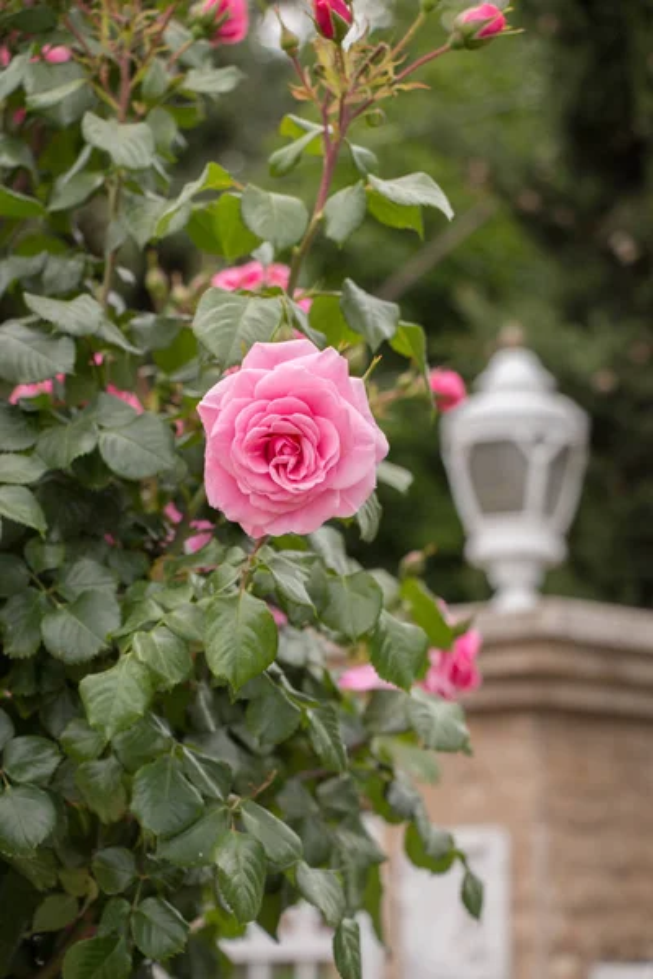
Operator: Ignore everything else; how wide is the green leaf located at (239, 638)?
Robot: 1.4 inches
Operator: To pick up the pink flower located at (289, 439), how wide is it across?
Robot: 3.6 inches
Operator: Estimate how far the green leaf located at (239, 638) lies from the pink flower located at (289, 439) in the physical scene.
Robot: 4.1 inches
